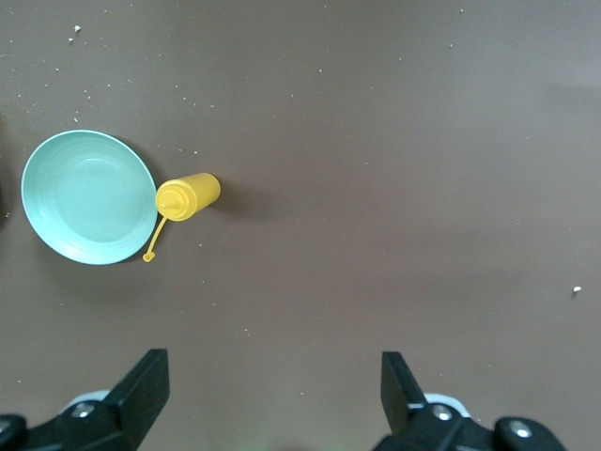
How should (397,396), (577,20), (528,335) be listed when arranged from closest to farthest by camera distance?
(397,396), (577,20), (528,335)

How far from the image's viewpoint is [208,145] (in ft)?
1.745

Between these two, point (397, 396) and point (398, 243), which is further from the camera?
point (398, 243)

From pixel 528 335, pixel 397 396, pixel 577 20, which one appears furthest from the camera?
pixel 528 335

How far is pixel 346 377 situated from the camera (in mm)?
617

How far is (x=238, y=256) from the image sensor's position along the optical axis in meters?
0.568

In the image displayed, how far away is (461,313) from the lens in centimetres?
59.2

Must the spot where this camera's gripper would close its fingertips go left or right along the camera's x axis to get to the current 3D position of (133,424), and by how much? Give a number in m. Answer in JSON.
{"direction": "left", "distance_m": 0.045}

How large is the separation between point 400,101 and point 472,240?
241 millimetres

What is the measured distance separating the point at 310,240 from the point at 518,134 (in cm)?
34.5

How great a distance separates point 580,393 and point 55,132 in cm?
95.2

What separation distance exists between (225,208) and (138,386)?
0.442m

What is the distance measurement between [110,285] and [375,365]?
0.455m

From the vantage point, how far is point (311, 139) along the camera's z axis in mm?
530

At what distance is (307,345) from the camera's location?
1.978 feet

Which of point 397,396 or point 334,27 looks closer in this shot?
point 397,396

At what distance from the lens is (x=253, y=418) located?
2.080 feet

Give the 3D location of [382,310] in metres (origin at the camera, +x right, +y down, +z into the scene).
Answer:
(0.129, 0.135, 0.590)

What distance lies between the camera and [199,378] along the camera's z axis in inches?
24.27

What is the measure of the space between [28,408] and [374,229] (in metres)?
0.669

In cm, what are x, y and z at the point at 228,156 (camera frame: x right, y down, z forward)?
(-10.9, -10.4, 53.5)

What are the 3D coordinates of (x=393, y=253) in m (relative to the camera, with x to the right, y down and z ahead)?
(0.142, 0.041, 0.569)

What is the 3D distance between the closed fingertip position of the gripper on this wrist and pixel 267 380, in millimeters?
498

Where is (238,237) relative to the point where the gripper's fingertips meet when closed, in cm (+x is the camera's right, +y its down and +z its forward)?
(-8.8, -4.4, 39.8)

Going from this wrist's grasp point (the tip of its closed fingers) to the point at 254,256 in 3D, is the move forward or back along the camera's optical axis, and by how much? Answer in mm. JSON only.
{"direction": "forward", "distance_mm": 404}

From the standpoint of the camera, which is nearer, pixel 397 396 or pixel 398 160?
pixel 397 396

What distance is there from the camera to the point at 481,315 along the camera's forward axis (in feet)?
1.946
